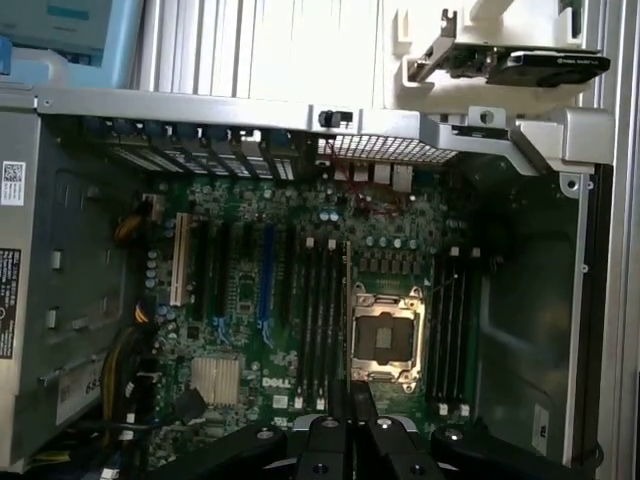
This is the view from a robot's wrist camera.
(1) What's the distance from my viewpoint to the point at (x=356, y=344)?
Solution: 14.9 inches from the camera.
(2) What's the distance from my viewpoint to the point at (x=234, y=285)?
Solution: 14.9 inches from the camera.
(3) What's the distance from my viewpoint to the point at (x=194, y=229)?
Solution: 14.7 inches from the camera.
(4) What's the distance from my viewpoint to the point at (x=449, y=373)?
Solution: 15.0 inches from the camera.
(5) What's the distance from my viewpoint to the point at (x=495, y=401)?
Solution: 13.5 inches from the camera.
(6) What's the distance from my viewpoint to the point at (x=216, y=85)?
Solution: 15.7 inches from the camera.
